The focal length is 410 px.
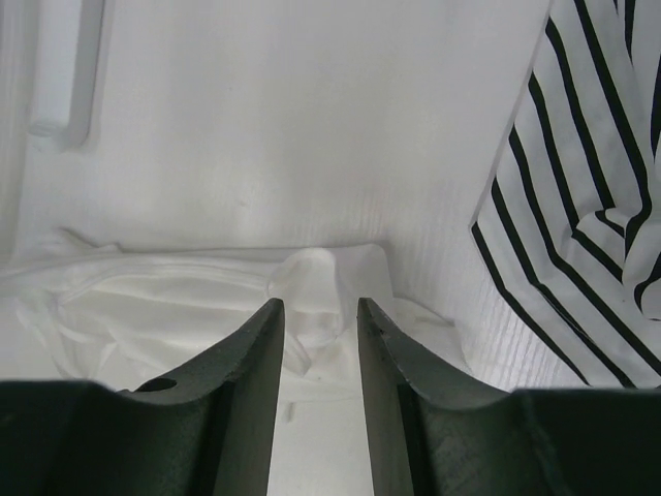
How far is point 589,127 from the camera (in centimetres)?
22.2

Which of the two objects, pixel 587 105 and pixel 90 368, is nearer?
pixel 587 105

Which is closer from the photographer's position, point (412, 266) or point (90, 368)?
point (412, 266)

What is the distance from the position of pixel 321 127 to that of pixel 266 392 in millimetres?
200

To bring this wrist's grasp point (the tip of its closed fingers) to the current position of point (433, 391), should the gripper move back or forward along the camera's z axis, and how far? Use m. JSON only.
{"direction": "back", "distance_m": 0.079}

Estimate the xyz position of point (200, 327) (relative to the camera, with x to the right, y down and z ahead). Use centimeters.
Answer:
(-9.6, 5.6, 30.1)

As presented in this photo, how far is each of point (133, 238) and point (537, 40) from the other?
30.5cm

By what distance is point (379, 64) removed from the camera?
0.827 feet

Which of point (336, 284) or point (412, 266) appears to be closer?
point (336, 284)

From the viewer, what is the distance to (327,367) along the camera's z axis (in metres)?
0.276

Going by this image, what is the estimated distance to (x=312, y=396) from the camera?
0.924ft

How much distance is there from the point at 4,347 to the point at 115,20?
0.299 meters

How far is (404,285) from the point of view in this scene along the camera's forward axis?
10.24 inches

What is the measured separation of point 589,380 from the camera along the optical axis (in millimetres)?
221

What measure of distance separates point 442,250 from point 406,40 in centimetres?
13.1

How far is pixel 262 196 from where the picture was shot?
0.922ft

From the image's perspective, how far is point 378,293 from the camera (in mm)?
241

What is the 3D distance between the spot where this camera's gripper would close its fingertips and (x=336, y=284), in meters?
0.078

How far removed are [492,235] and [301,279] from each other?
0.377 feet

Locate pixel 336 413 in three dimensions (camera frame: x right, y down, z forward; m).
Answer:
(0.004, 0.113, 0.281)

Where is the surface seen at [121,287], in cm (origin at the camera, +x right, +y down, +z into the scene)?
(-16.2, 2.8, 31.2)

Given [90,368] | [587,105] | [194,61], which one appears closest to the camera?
[587,105]

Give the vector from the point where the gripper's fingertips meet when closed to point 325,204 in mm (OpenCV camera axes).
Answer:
(1, -52, 120)

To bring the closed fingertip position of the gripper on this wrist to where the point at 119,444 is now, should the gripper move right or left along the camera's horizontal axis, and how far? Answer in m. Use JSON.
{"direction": "left", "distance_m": 0.016}

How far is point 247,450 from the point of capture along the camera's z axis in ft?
0.256

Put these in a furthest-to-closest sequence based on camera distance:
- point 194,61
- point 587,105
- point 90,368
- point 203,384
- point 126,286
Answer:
point 90,368
point 126,286
point 194,61
point 587,105
point 203,384

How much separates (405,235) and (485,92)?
0.097 metres
